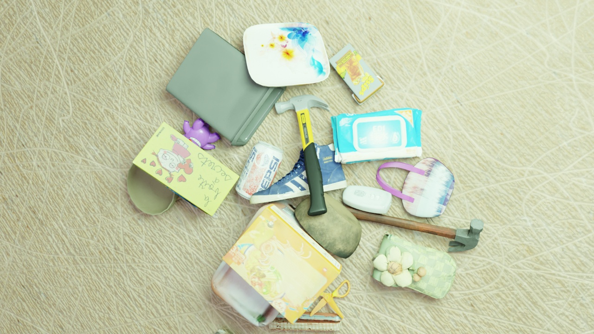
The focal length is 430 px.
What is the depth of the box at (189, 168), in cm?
101.6
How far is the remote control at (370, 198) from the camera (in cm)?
99.2
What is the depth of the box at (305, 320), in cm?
105.1
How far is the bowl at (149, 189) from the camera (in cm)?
109.6
